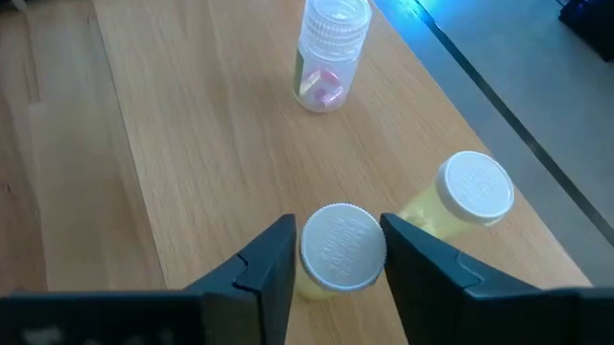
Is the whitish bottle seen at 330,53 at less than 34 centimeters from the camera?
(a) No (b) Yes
(b) Yes
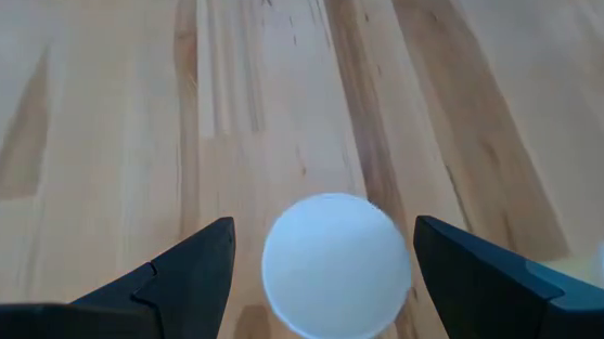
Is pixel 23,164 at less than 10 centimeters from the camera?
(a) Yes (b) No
(b) No
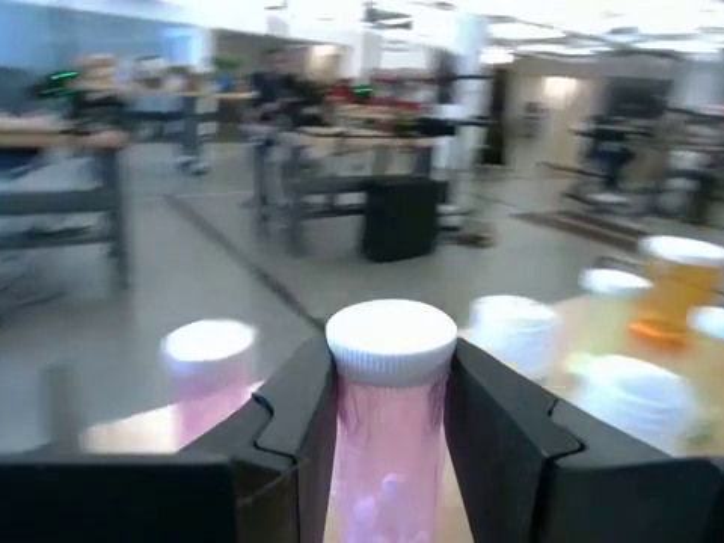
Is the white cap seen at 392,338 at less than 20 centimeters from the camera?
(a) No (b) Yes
(b) Yes
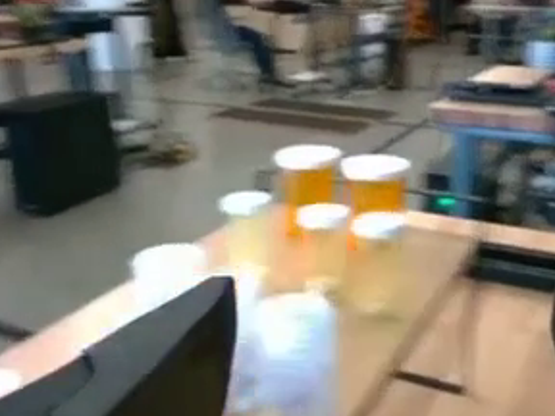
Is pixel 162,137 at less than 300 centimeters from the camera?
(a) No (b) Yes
(a) No
